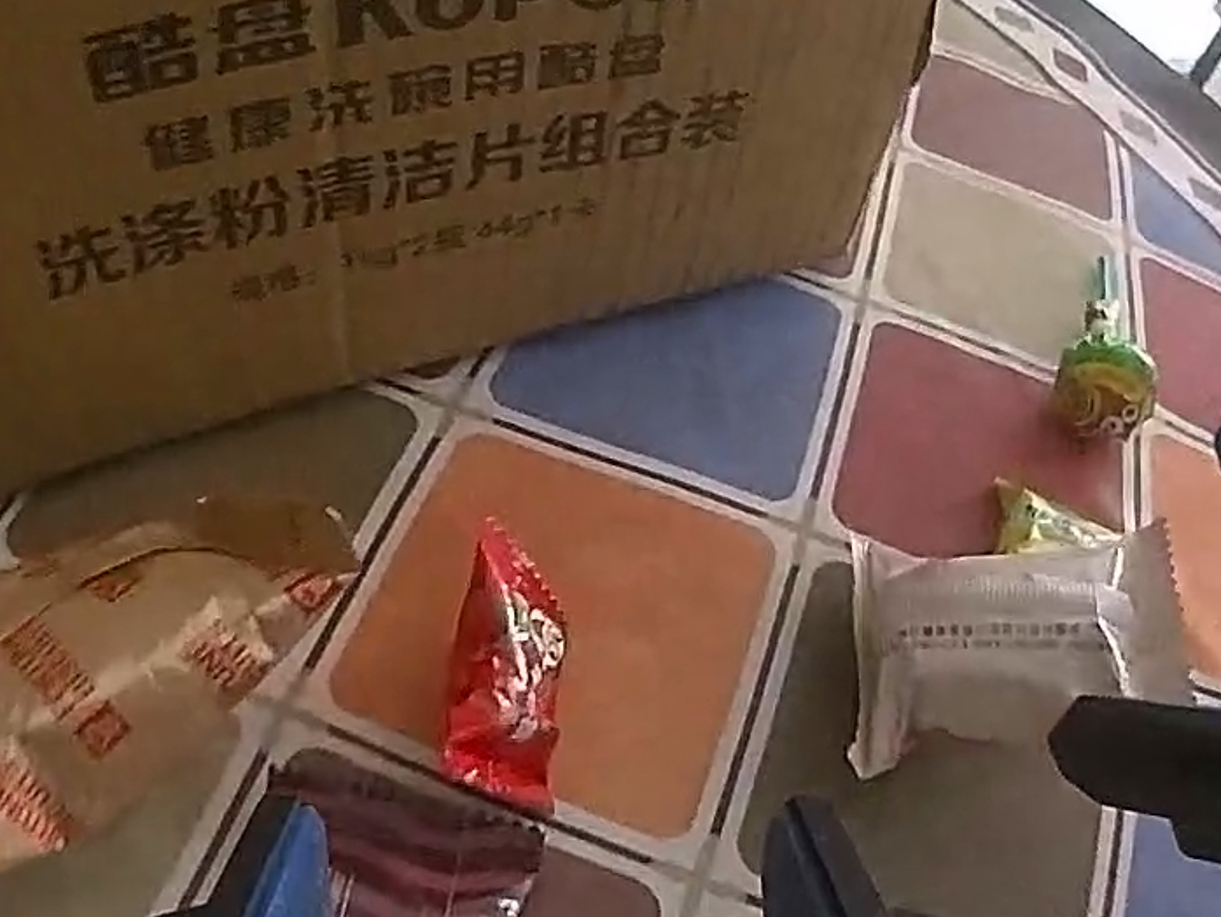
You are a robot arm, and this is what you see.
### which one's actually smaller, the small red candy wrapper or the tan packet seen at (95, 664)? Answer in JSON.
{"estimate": "small red candy wrapper"}

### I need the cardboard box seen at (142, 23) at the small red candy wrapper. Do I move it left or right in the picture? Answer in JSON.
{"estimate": "right"}

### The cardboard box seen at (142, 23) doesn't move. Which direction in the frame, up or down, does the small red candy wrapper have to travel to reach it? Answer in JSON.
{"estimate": "up"}

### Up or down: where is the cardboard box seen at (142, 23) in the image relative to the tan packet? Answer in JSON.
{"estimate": "up"}

